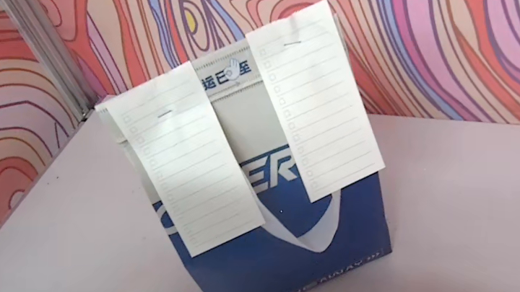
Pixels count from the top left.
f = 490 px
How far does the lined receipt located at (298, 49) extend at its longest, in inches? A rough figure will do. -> Approximately 5 inches.
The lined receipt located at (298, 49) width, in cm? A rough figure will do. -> Approximately 7 centimeters.
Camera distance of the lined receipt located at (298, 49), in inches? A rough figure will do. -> Approximately 16 inches.
